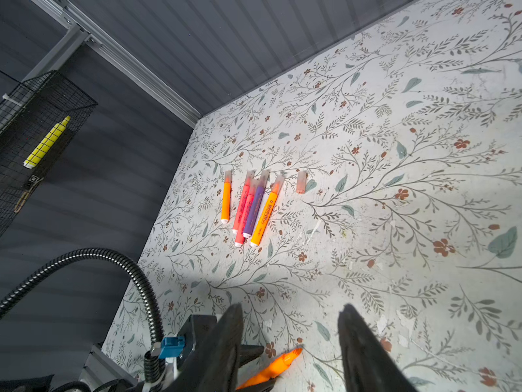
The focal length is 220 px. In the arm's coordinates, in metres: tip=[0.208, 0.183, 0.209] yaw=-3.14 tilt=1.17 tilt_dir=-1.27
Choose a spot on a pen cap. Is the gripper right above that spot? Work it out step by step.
Pen cap: at (264, 173)
Going straight down, the gripper lands at: (395, 338)
Error right in the image ≈ -0.182 m
Error up in the image ≈ 0.277 m
Image right, in the arm's axes = (cos(yaw), sin(yaw)) = (cos(-3.14), sin(-3.14)) = (-1.000, -0.002)
Image up, in the arm's axes = (-sin(yaw), cos(yaw)) = (0.002, -1.000)
Move = error right × image right + error up × image up = -0.182 × (-1.000, -0.002) + 0.277 × (0.002, -1.000) = (0.183, -0.277) m
Target = tip + move = (0.208, 0.183) + (0.183, -0.277) = (0.391, -0.094) m
Length of the move = √(0.183² + (-0.277)²) = 0.332 m
Lined up (within 0.02 m)? 0.332 ≥ 0.02, so no
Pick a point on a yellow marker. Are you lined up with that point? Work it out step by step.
Yellow marker: at (262, 223)
Going straight down, the gripper lands at: (395, 338)
Error right in the image ≈ -0.183 m
Error up in the image ≈ 0.170 m
Image right, in the arm's axes = (cos(yaw), sin(yaw)) = (cos(-3.14), sin(-3.14)) = (-1.000, -0.002)
Image up, in the arm's axes = (-sin(yaw), cos(yaw)) = (0.002, -1.000)
Move = error right × image right + error up × image up = -0.183 × (-1.000, -0.002) + 0.170 × (0.002, -1.000) = (0.183, -0.170) m
Target = tip + move = (0.208, 0.183) + (0.183, -0.170) = (0.391, 0.013) m
Length of the move = √(0.183² + (-0.170)²) = 0.250 m
Lined up (within 0.02 m)? 0.250 ≥ 0.02, so no
